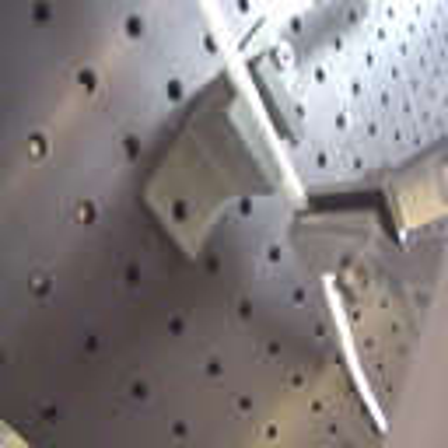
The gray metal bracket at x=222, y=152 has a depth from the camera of 5in.
